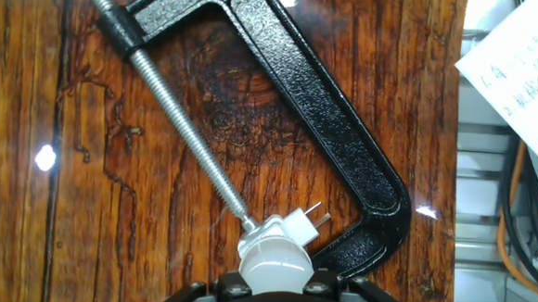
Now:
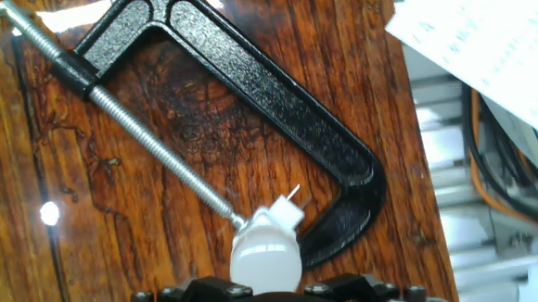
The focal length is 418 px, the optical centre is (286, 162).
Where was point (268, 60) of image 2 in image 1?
[320, 66]
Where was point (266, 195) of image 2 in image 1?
[282, 203]
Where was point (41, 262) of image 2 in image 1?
[33, 216]
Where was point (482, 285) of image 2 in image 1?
out of view
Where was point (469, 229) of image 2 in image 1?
[479, 290]
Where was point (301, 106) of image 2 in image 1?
[342, 121]
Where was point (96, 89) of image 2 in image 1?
[138, 52]
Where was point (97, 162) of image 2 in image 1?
[119, 127]
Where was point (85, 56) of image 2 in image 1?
[136, 15]
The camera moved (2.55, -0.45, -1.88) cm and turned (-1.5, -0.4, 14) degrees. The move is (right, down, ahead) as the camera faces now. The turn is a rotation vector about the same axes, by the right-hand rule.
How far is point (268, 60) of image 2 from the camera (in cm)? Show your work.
Match in image 1: (320, 66)
Lens distortion: small
Corrected for the turn = (320, 66) rotated by (1.5, 0.4, -14) degrees = (297, 49)
Disparity in x = 297 − 268 = 29 px
Pixels from centre = 297 − 286 = 11 px
Depth = (focal length × move right − pixels from centre × move ahead) ÷ disparity = (418 × 2.55 − 11 × (-1.88)) ÷ 29 = (1065.9 − (-20.68)) ÷ 29 = 1086.58 ÷ 29 = 37.5 cm
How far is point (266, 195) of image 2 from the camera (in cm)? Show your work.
Match in image 1: (282, 203)
Lens distortion: small
Corrected for the turn = (282, 203) rotated by (1.5, 0.4, -14) degrees = (294, 191)
Disparity in x = 294 − 266 = 28 px
Pixels from centre = 294 − 286 = 8 px
Depth = (focal length × move right − pixels from centre × move ahead) ÷ disparity = (418 × 2.55 − 8 × (-1.88)) ÷ 28 = (1065.9 − (-15.04)) ÷ 28 = 1080.94 ÷ 28 = 38.6 cm
